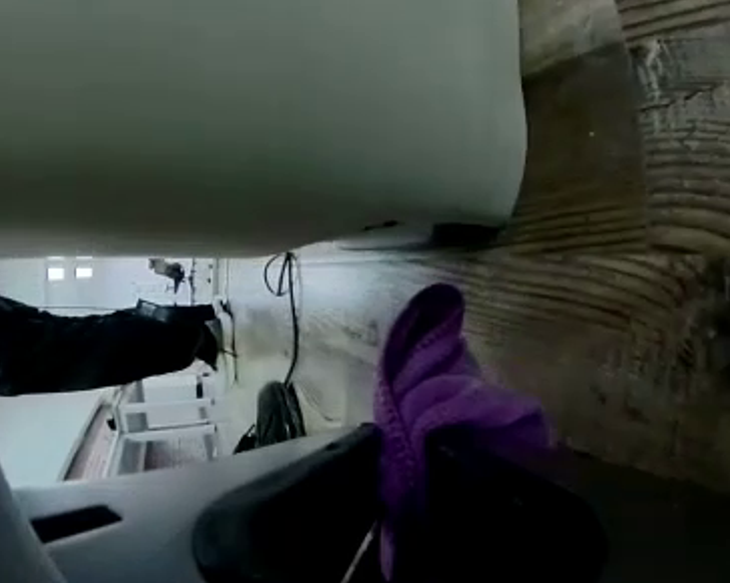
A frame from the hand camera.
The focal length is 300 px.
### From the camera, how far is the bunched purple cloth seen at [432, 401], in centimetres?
10.6 centimetres

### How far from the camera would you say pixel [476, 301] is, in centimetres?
16.4 centimetres

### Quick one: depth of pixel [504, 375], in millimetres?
148 millimetres

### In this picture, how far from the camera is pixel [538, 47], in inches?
4.7 inches

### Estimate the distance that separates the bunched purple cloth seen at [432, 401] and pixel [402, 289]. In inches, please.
4.8 inches

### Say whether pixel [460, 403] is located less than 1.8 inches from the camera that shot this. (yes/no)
no

